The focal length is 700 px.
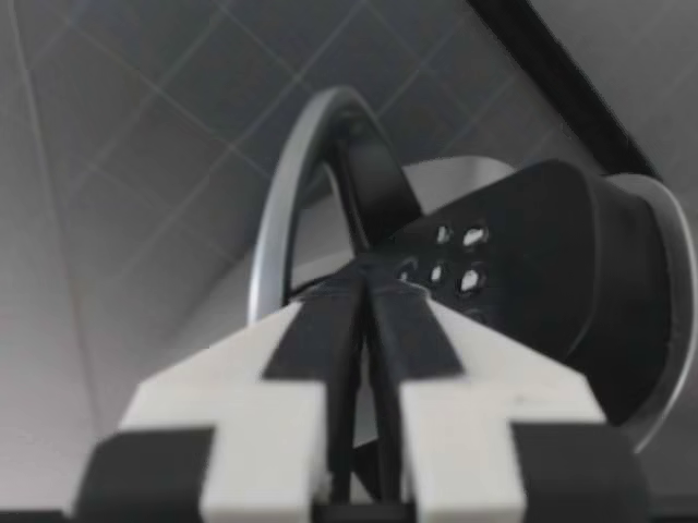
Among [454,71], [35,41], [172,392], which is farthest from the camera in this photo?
[454,71]

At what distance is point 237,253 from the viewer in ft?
1.280

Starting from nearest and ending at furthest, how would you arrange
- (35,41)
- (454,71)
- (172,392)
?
(172,392)
(35,41)
(454,71)

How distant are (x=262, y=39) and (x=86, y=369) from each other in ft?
0.681

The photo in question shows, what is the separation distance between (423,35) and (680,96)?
174mm

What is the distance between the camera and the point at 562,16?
357 mm

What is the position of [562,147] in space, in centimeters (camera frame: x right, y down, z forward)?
(11.4, -6.6, 41.6)

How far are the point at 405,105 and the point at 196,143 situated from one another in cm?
11.3

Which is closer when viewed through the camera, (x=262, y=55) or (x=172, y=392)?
(x=172, y=392)

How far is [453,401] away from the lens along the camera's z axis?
64mm

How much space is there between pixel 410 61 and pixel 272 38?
7.5 centimetres

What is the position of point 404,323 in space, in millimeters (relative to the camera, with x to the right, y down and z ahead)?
(4, 8, 89)

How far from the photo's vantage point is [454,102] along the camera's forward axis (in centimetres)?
38.6

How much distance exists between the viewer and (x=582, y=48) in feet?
1.222

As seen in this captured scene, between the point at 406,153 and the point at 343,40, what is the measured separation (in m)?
0.072

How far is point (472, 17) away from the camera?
0.363 metres

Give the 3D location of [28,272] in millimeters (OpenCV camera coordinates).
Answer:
(-176, 8, 359)

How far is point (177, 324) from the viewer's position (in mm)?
397

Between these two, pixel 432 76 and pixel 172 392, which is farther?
pixel 432 76

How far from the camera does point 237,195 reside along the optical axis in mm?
376

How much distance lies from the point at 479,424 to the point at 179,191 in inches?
12.88

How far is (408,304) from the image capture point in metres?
0.098

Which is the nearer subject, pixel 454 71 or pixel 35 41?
pixel 35 41
